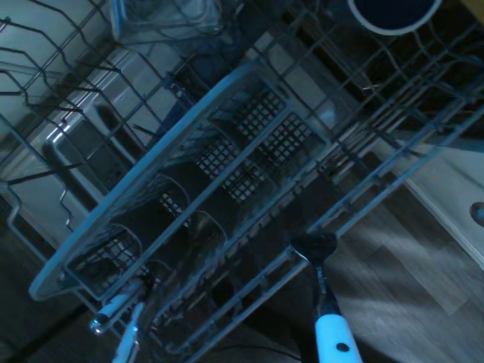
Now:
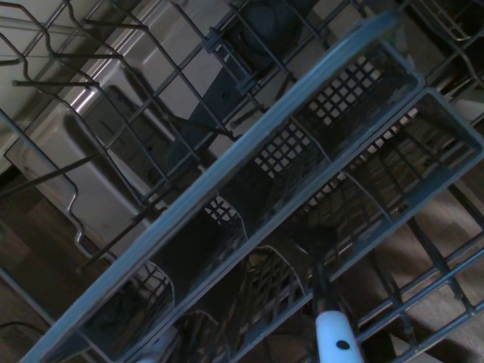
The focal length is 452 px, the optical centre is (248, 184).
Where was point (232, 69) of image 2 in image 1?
[183, 103]
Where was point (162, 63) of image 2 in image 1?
[129, 101]
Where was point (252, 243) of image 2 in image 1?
[193, 206]
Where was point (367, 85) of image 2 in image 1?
[275, 112]
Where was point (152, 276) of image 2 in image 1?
[123, 252]
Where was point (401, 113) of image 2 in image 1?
[278, 123]
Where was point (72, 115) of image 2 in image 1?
[49, 144]
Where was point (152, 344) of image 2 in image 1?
[124, 286]
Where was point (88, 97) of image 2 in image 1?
[65, 129]
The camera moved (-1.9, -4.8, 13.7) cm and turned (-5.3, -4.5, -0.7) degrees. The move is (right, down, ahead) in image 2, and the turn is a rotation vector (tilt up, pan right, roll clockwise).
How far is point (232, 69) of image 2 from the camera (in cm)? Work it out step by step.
Same point in image 1: (183, 103)
Lens distortion: small
Corrected for the turn = (183, 103) rotated by (5.3, 4.5, 0.7) degrees = (219, 59)
Shift in x = 219 − 232 = -13 px
Pixels from centre = 219 − 248 = -29 px
Depth = (focal length × move right − pixels from centre × move ahead) ÷ shift = (452 × (-1.9) − (-29) × 13.7) ÷ (-13) = (-858.8 − (-397.3)) ÷ (-13) = -461.5 ÷ (-13) = 35.5 cm
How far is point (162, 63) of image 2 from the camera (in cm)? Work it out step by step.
Same point in image 1: (129, 101)
Lens distortion: small
Corrected for the turn = (129, 101) rotated by (5.3, 4.5, 0.7) degrees = (165, 57)
Shift in y = 57 − 63 = -6 px, too small to triangulate
Estimated depth ≈ 72.6 cm
